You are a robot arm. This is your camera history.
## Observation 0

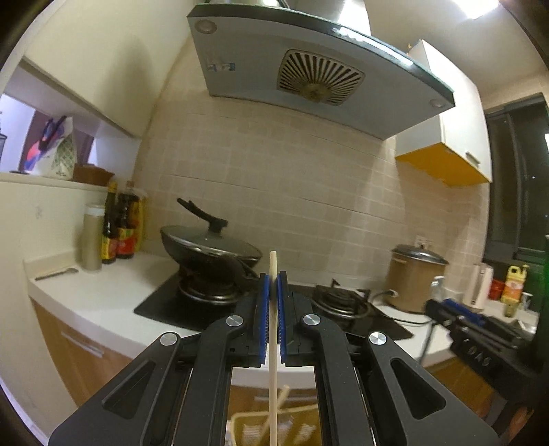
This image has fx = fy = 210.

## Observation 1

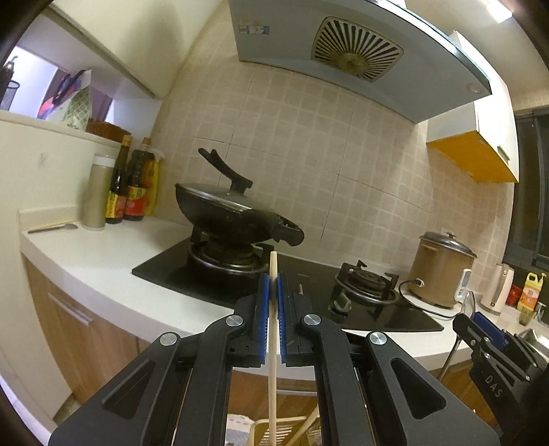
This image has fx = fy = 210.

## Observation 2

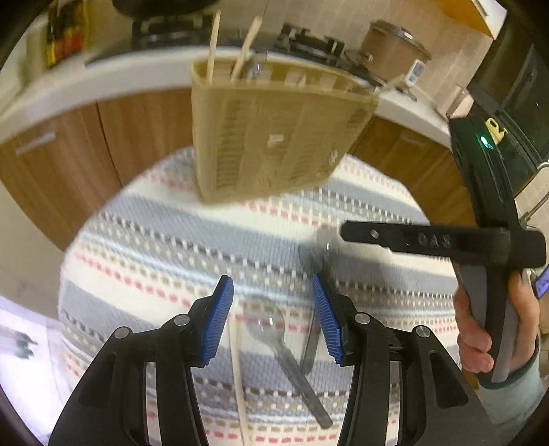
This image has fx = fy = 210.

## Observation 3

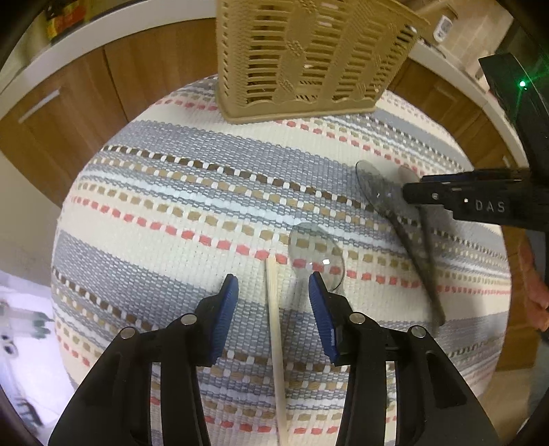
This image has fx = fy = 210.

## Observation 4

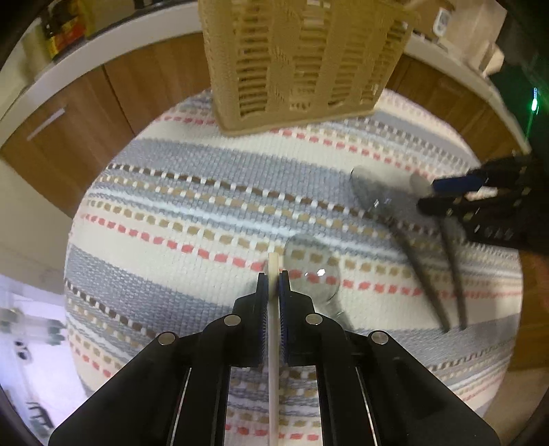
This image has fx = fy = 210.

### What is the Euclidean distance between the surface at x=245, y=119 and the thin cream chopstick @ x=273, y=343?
175 mm

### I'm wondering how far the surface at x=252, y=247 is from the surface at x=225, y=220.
28 mm

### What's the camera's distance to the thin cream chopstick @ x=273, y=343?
116 mm

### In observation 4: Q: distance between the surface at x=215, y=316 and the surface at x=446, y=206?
193 mm

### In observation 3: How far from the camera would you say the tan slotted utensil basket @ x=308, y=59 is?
122 mm

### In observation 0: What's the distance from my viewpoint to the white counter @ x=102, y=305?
326 mm

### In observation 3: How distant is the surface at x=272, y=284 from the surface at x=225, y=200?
66 mm

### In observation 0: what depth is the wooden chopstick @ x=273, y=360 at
114 mm

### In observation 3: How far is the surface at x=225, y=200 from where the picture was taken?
145 mm

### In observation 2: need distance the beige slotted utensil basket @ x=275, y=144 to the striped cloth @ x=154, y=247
158 mm

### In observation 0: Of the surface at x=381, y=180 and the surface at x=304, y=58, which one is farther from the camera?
The surface at x=381, y=180

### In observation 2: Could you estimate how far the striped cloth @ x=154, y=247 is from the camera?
192 mm

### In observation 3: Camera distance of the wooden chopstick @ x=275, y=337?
116 mm

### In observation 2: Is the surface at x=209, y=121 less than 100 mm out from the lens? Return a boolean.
False

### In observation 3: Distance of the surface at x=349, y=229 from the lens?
151 mm

